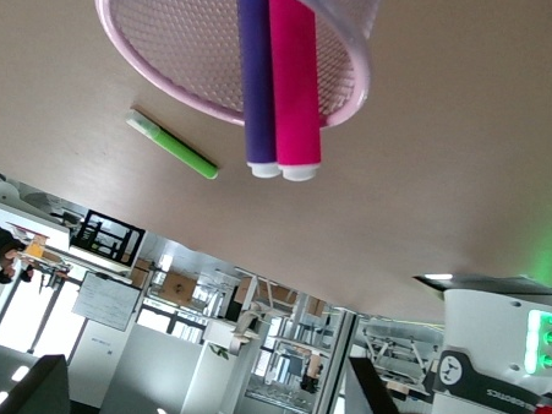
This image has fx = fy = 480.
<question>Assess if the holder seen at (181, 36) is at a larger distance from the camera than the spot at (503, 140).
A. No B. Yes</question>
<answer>A.</answer>
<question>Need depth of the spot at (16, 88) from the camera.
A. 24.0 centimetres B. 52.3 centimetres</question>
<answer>B.</answer>
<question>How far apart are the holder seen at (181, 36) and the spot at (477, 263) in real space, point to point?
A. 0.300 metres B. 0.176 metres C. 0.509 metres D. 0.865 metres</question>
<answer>C.</answer>
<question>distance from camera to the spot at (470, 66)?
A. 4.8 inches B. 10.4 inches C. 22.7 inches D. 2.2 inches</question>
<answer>B.</answer>
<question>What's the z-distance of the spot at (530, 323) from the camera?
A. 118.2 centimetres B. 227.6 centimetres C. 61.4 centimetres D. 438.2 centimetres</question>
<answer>C.</answer>
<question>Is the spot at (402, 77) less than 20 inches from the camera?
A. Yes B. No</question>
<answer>A.</answer>
